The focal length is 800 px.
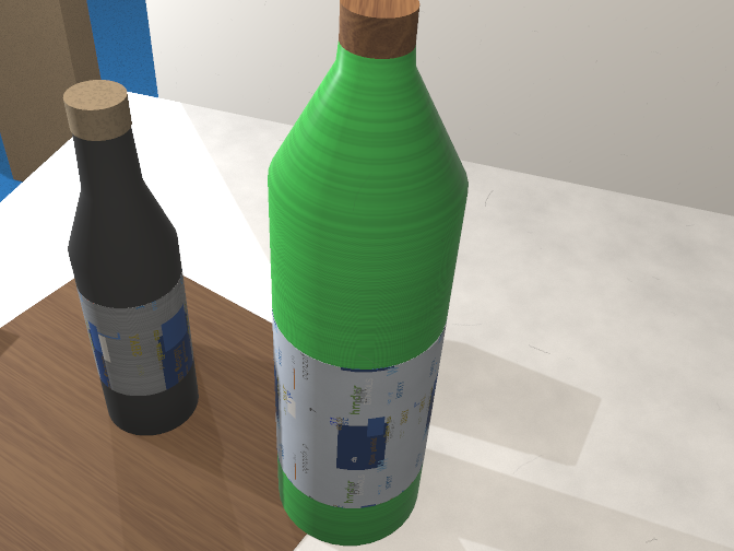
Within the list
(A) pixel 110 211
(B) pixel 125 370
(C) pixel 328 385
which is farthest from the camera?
(B) pixel 125 370

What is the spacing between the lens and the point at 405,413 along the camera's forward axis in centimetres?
40.5

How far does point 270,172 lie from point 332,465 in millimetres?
164

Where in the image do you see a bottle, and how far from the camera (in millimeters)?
(362, 280), 334 millimeters

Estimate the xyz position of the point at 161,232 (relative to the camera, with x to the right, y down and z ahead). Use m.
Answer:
(-0.113, -0.024, 0.442)

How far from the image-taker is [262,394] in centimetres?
55.6

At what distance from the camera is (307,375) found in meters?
0.385

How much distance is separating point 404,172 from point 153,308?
20.5 cm

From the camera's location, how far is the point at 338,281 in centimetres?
33.7

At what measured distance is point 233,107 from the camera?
938 millimetres

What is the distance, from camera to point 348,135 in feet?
1.022

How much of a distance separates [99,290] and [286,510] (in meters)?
0.171

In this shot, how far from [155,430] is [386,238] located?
274mm

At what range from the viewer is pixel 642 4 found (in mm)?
734

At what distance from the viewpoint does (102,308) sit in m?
0.451

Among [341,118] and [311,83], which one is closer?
[341,118]

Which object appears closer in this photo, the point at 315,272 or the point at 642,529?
the point at 315,272

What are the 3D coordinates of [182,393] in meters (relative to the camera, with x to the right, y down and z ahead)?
(-0.118, 0.075, 0.518)
